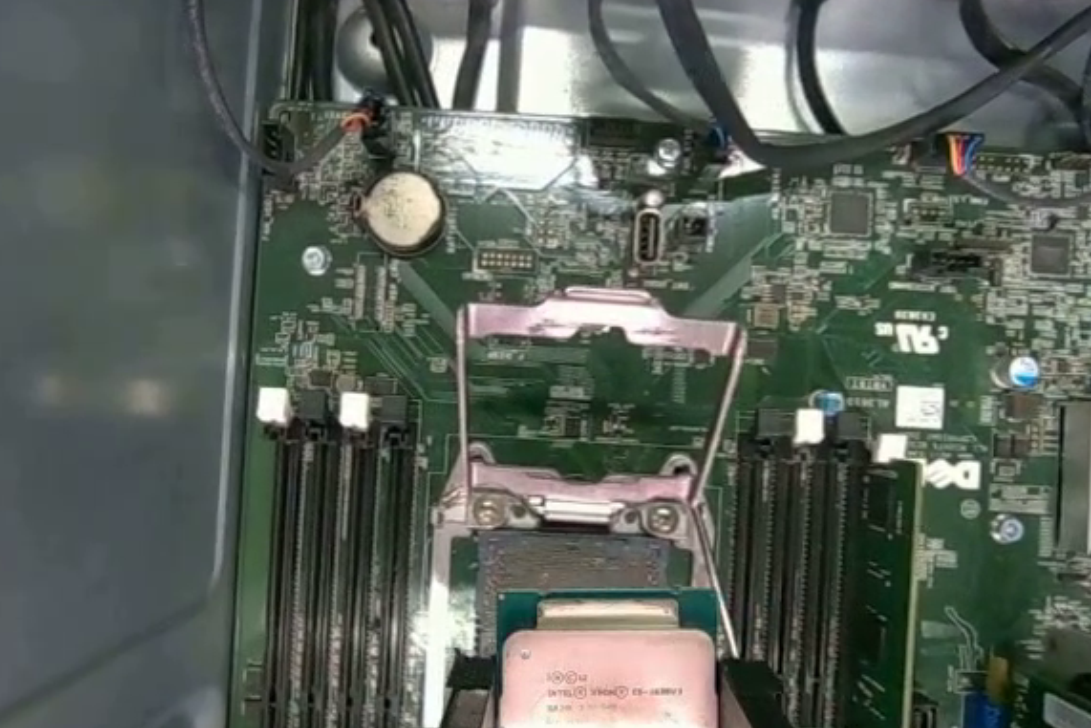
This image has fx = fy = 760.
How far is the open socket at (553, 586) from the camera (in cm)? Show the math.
Physical size ~ 5.7 cm
Edges: (476, 589), (686, 582)
Apparent size = sqrt((686 - 476)**2 + (589 - 582)**2) = 210 px
Distance = focal length * physical size / apparent size = 760 * 5.7 / 210 = 20.6 cm
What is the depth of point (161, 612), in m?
0.172
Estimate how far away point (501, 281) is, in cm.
21.1
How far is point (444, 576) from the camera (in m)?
0.207
